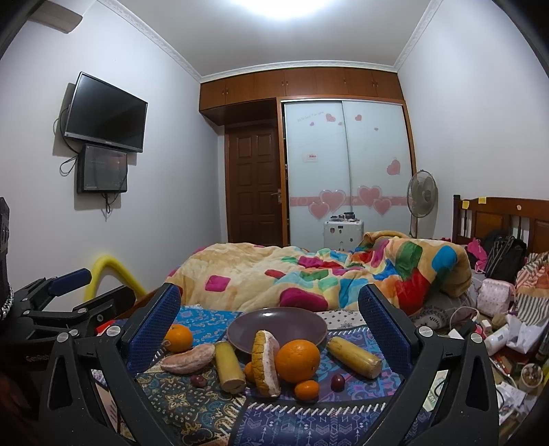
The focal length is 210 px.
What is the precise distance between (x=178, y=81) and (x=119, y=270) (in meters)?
2.008

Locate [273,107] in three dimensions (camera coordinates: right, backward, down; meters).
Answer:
(0.068, -2.401, -1.531)

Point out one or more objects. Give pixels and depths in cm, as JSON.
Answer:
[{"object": "bright patchwork quilt", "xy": [309, 274], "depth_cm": 89.8}, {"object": "purple plate", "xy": [275, 323], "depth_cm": 43.6}]

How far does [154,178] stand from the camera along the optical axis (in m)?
1.656

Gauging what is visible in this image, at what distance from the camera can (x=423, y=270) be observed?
57.2 centimetres

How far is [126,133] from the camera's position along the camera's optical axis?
115.9 centimetres

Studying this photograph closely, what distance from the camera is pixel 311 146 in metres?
2.189

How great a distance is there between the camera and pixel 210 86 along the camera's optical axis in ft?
7.473

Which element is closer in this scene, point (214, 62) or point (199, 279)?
point (199, 279)

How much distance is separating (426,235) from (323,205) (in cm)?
118.9

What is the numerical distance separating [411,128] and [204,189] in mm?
2681

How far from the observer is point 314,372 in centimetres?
24.1

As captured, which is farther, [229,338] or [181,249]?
[181,249]

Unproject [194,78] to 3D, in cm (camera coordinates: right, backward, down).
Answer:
(-94.8, -209.6, -191.2)

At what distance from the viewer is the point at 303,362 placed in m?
0.236

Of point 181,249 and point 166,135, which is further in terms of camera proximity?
point 181,249

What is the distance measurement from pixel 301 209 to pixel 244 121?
1.643 meters

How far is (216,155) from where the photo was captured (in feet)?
9.786
